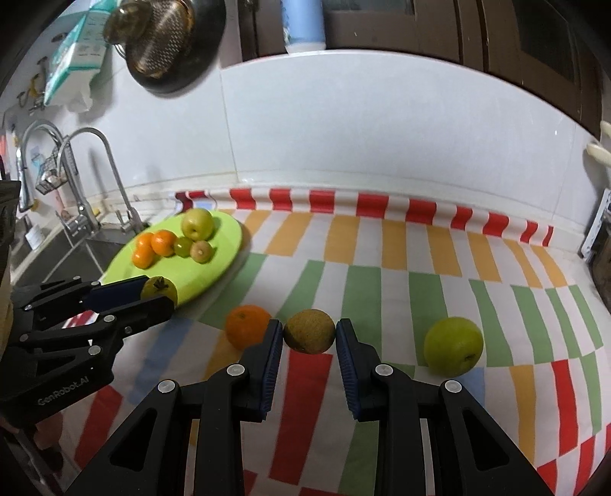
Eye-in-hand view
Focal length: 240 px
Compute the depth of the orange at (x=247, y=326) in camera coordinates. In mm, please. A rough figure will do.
Around 170 millimetres.
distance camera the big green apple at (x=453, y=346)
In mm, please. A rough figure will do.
Around 137 millimetres.
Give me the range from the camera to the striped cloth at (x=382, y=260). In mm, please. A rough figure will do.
Around 268 millimetres.
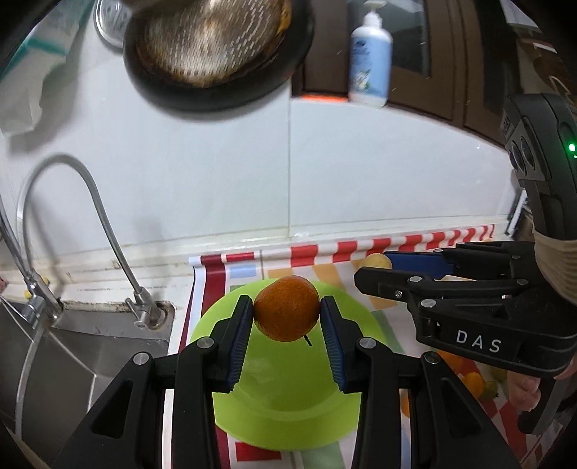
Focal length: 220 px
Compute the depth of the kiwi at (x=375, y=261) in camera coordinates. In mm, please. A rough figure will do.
Around 150 millimetres.
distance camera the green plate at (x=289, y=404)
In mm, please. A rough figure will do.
Around 176 millimetres.
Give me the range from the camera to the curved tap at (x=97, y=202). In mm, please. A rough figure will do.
Around 162 millimetres.
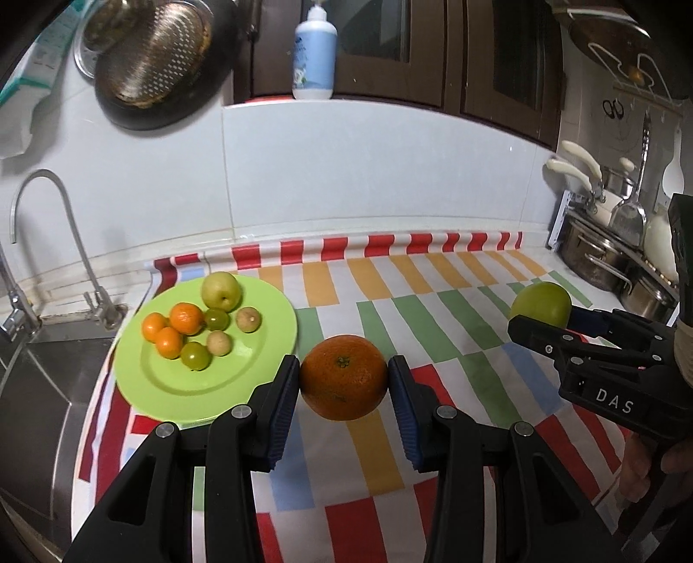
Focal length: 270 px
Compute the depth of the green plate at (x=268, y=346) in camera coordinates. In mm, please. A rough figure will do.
Around 254 millimetres.
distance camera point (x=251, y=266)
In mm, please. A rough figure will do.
Around 392 millimetres.
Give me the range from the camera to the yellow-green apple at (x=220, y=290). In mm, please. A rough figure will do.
Around 280 millimetres.
